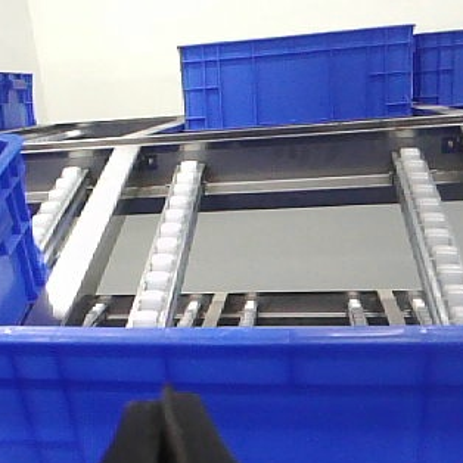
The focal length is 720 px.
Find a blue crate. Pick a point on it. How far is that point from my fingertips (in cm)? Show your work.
Where the fingertips would meet: at (167, 453), depth ≈ 11.7 cm
Blue crate: at (348, 72), depth ≈ 138.8 cm
Forward = object depth − fingertip depth = 138.8 − 11.7 = 127.1 cm
Right of the fingertips ≈ 37.8 cm
Down from the fingertips ≈ -37.7 cm
Total distance = √(forward² + right² + down²) = √(127.1² + 37.8² + (-37.7)²) = 137.9 cm
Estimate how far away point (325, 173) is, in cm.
106.4
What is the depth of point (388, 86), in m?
1.385
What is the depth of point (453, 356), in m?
0.381
